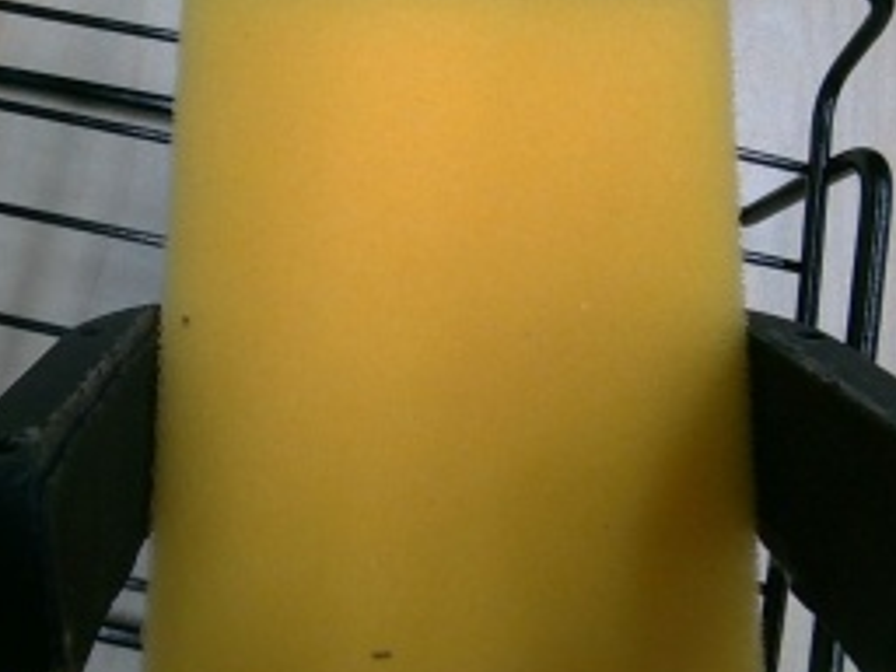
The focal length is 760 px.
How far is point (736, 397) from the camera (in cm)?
8.0
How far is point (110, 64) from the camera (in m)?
0.162
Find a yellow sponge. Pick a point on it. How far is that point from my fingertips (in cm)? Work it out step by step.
Where the fingertips would meet: at (436, 355), depth ≈ 11.4 cm
Yellow sponge: at (456, 505), depth ≈ 7.7 cm
Ahead = object depth - fingertip depth = 7.7 - 11.4 = -3.7 cm
Right of the fingertips ≈ -0.1 cm
Down from the fingertips ≈ 1.3 cm
Total distance = √(ahead² + right² + down²) = √((-3.7)² + (-0.1)² + 1.3²) = 3.9 cm
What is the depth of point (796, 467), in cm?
7.9
